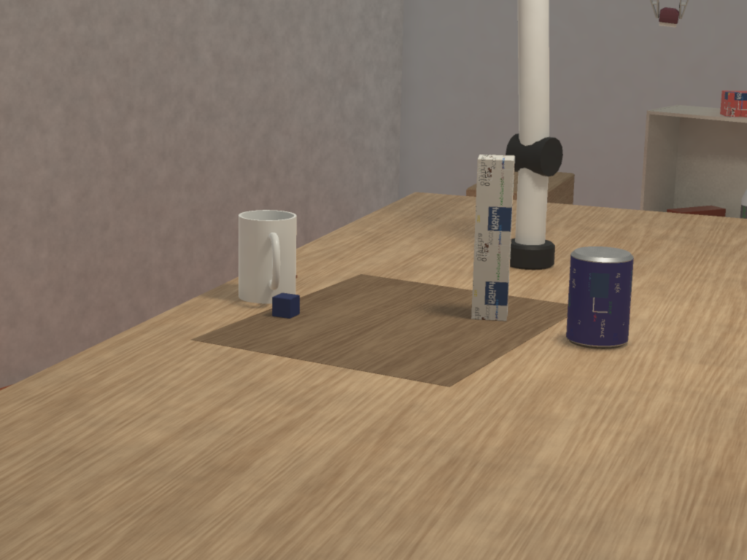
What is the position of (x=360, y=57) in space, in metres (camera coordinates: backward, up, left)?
(-5.509, 0.891, 0.054)

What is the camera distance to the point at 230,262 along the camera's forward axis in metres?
5.049

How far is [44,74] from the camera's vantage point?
13.772 ft

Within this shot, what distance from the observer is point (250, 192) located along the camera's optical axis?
5.080 meters

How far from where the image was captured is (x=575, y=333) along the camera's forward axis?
1.633 meters

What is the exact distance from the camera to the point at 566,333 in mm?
1657

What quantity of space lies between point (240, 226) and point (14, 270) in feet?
8.491

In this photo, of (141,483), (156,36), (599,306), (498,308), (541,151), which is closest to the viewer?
(141,483)

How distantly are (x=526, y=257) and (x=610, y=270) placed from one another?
428 mm

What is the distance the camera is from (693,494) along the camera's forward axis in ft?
3.895

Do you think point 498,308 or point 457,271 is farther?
point 457,271

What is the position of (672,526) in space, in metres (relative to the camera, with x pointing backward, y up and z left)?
(-1.120, -0.200, -0.243)

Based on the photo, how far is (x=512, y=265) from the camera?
2.039 meters

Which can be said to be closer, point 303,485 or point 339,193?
point 303,485

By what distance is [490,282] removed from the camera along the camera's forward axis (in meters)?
1.730

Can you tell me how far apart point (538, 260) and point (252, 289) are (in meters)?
0.460

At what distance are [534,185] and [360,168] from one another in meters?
3.637

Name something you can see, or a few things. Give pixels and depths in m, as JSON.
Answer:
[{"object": "mug", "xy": [266, 254], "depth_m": 1.788}, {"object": "box", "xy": [492, 237], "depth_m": 1.717}]
